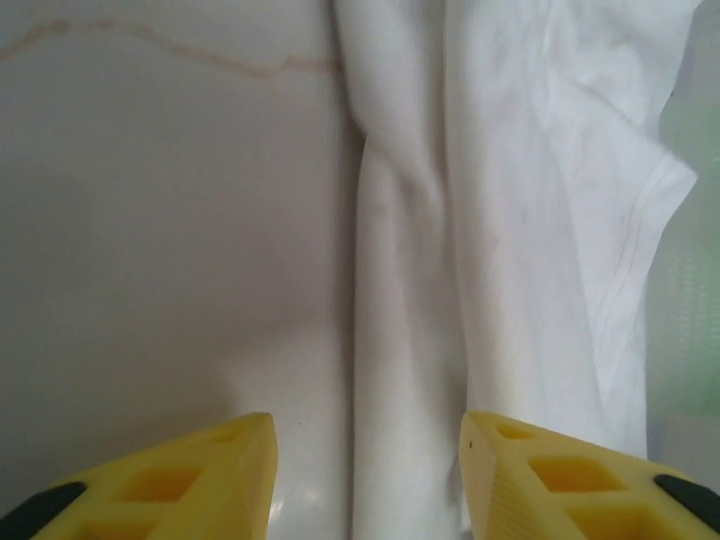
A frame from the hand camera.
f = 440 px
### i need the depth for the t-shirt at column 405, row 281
Roughly 11.8 centimetres from the viewpoint.

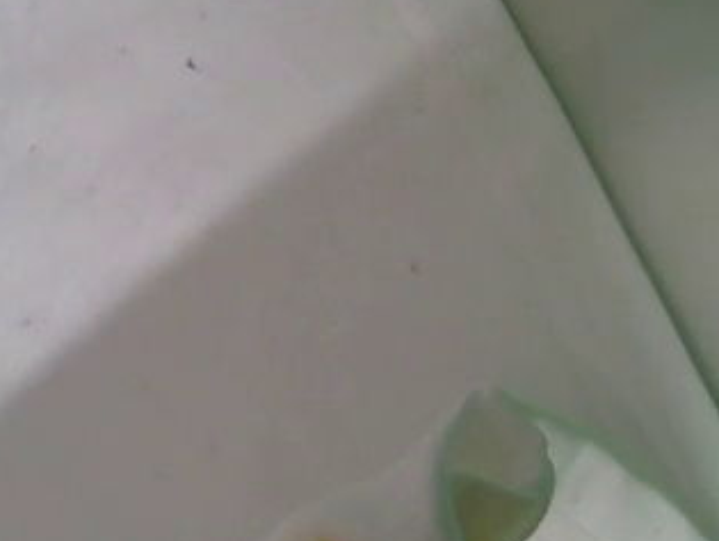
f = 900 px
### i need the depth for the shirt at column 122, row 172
Roughly 22.8 centimetres from the viewpoint.

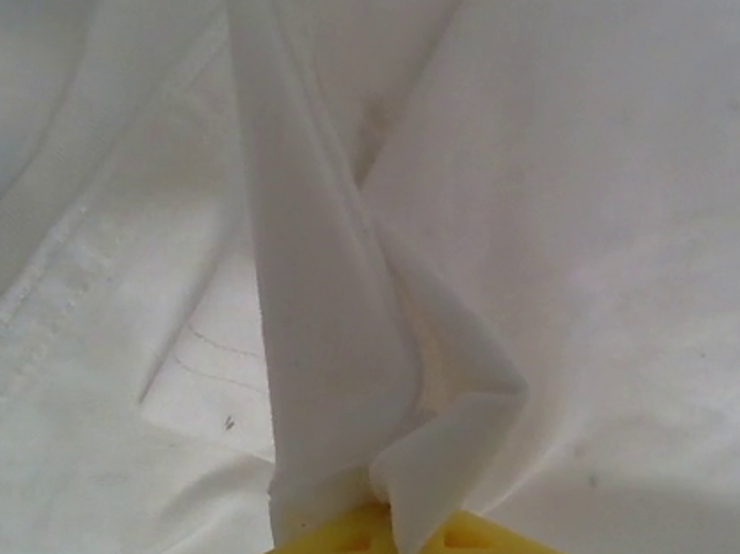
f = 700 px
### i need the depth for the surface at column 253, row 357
Roughly 15.0 centimetres from the viewpoint.

